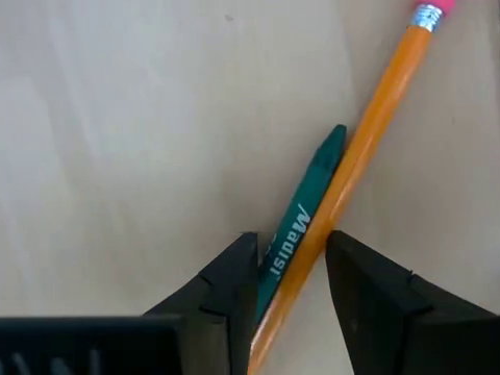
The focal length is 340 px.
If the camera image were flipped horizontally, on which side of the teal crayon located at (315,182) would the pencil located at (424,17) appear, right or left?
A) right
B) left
B
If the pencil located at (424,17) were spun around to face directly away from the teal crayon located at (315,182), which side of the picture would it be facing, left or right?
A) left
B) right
B
